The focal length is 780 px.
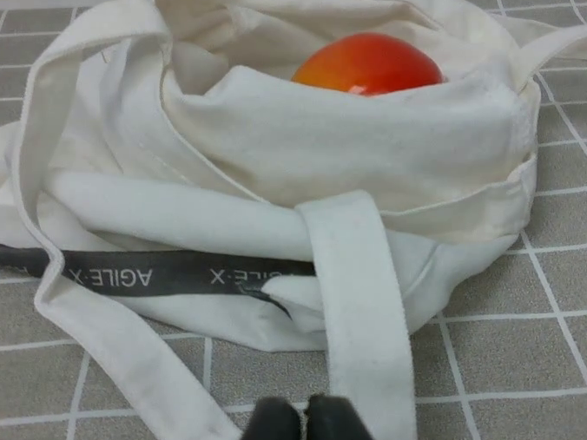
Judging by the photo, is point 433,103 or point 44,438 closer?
point 44,438

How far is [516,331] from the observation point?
312 millimetres

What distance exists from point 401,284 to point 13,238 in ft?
0.581

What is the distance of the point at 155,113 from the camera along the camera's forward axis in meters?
0.308

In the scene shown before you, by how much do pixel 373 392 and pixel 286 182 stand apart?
0.334ft

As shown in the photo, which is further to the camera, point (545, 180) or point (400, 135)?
point (545, 180)

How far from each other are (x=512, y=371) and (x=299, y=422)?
0.211 m

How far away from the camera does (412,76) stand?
33.6cm

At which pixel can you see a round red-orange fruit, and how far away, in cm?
(368,64), 33.8 cm

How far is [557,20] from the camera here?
0.513 m

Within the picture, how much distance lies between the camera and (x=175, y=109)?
30.2cm

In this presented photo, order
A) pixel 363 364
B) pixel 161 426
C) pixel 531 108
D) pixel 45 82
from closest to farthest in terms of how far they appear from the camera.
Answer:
pixel 363 364 < pixel 161 426 < pixel 45 82 < pixel 531 108

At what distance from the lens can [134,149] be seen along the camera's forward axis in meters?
0.318

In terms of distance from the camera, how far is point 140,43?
31.5 cm

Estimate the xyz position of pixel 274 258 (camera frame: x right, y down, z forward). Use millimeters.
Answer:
(-7, 14, 278)

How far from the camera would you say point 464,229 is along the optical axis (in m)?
0.327

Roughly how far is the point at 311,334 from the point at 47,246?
4.21 inches

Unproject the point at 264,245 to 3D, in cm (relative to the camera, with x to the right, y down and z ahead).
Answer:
(-1.0, 0.9, 27.4)
